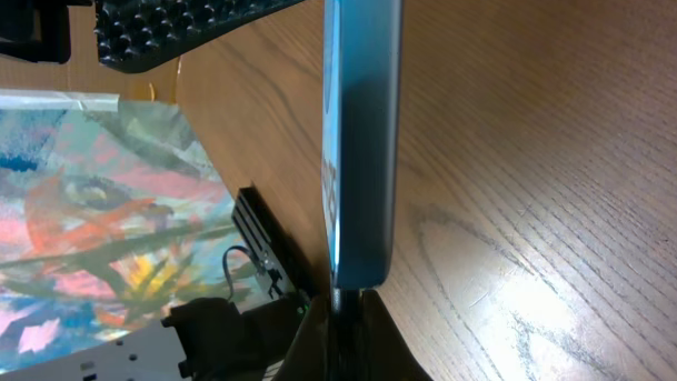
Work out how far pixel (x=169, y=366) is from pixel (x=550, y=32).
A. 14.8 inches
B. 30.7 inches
A.

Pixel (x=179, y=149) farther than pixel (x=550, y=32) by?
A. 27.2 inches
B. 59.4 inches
A.

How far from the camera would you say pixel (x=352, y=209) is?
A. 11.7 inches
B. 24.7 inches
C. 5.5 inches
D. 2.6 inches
D.

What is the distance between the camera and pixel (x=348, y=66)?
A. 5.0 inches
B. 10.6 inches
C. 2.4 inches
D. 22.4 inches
C.

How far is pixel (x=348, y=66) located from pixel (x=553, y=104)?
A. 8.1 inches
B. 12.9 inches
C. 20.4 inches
A.

